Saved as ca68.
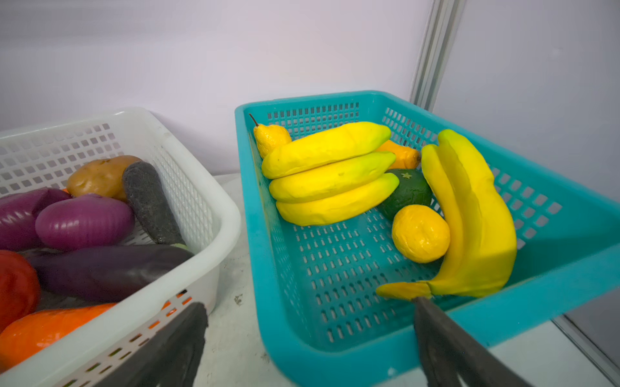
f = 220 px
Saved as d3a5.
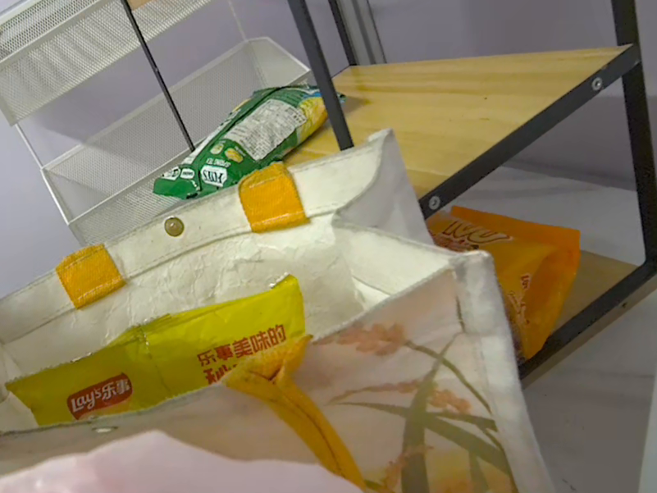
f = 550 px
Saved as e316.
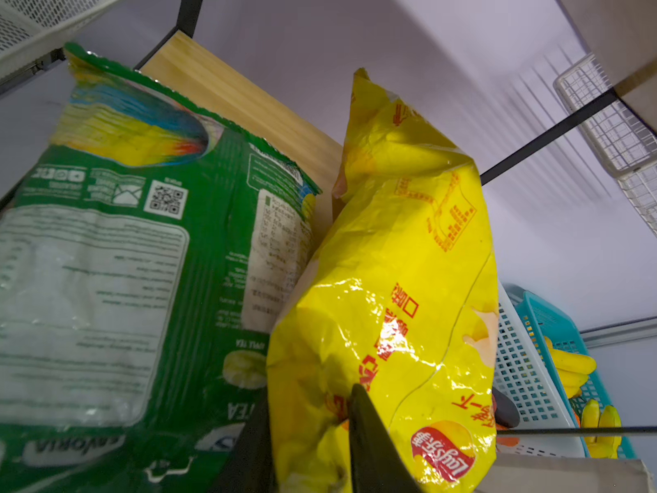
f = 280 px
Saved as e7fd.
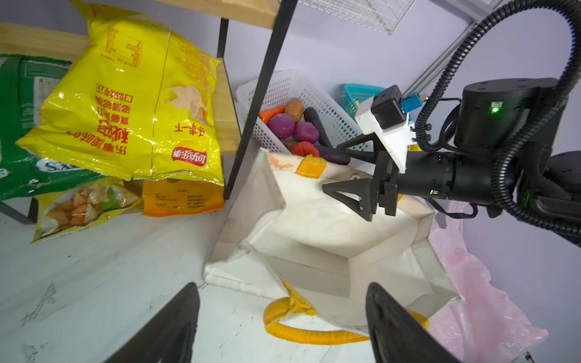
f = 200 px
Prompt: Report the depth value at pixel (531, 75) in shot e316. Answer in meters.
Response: 0.331

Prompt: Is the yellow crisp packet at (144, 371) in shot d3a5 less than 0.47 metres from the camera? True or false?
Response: true

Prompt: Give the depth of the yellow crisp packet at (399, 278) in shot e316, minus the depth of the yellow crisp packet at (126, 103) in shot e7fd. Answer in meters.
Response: -0.102

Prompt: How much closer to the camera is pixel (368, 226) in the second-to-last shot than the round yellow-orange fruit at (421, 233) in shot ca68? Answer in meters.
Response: 0.106

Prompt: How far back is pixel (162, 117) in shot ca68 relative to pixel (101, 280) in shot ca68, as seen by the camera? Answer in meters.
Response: 0.175

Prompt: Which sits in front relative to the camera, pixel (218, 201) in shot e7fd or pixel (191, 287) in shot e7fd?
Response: pixel (191, 287) in shot e7fd

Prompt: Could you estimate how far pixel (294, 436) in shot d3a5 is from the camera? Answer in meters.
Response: 0.219

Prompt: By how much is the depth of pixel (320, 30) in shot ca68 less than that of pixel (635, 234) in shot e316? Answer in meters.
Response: 0.161

